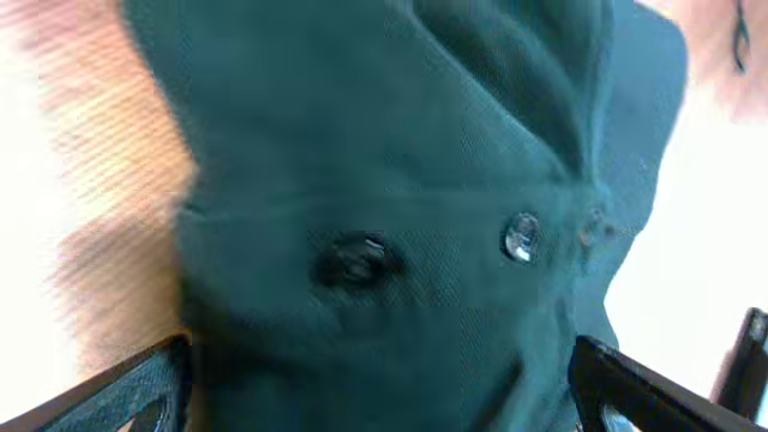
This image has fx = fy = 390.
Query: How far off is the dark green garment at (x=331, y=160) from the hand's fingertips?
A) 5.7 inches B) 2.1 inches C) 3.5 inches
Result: B
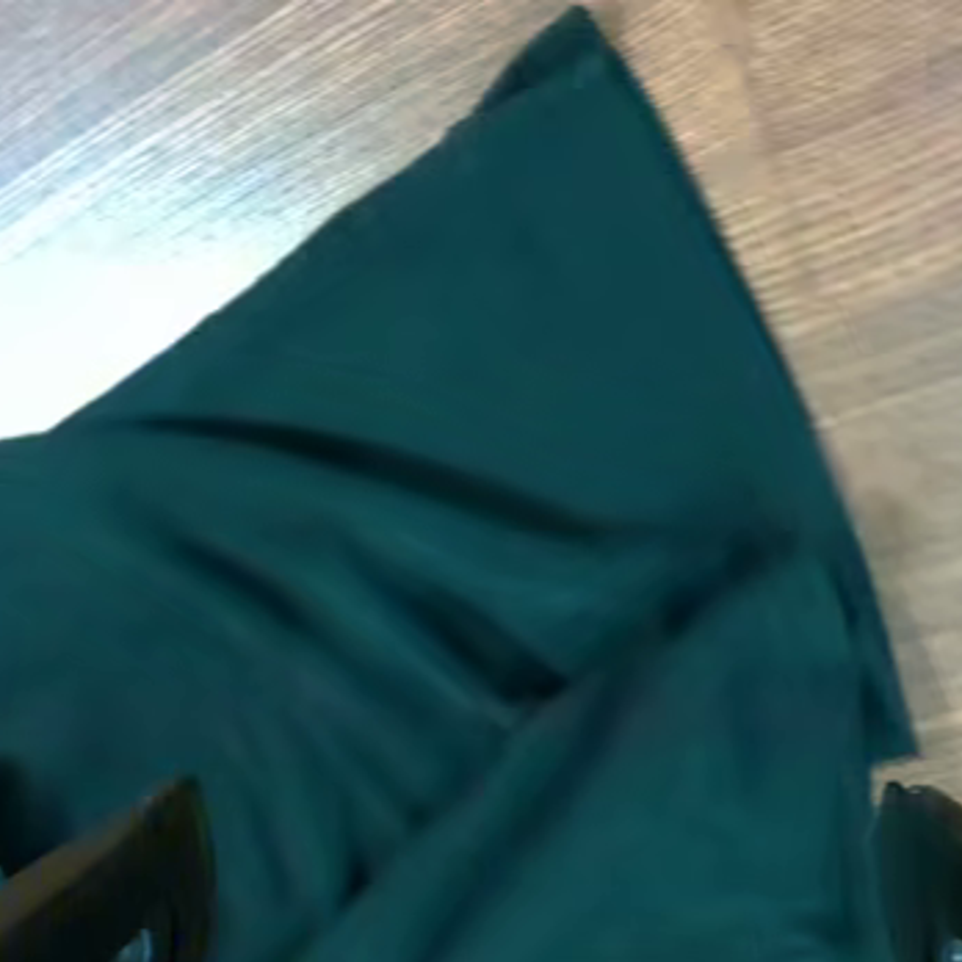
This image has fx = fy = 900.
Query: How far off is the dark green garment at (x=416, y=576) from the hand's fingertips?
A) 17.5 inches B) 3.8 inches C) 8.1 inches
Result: C
